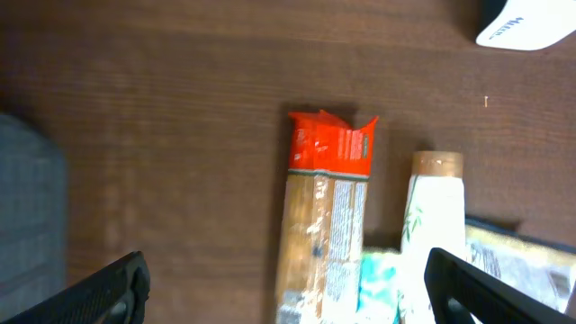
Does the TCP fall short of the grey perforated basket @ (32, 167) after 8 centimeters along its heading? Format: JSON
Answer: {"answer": true}
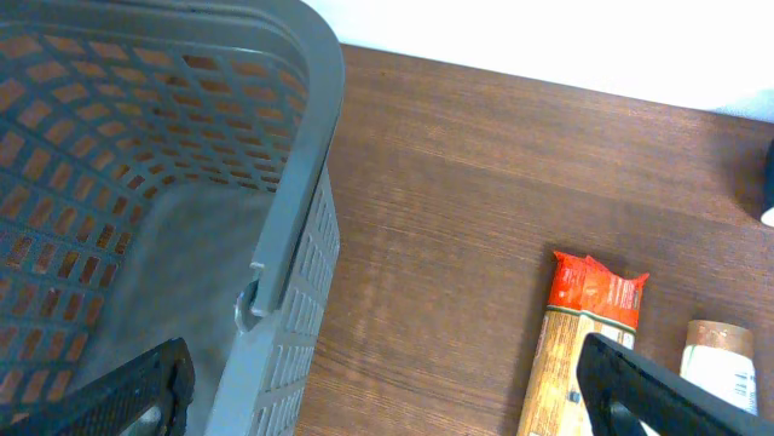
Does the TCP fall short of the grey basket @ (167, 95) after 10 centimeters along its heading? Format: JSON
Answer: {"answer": true}
